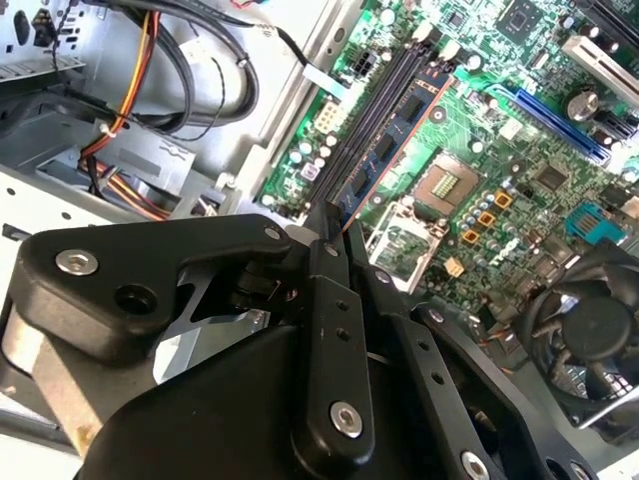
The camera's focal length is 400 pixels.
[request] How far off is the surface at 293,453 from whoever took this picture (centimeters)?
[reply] I'd estimate 6.1 centimeters.
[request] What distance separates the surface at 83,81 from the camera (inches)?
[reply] Depth: 10.4 inches.
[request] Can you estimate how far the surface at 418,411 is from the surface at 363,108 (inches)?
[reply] My estimate is 9.0 inches.
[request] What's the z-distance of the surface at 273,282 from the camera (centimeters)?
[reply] Maybe 11.1 centimeters.
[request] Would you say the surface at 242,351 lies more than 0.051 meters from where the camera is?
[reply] Yes
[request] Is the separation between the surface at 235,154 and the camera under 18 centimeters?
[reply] No
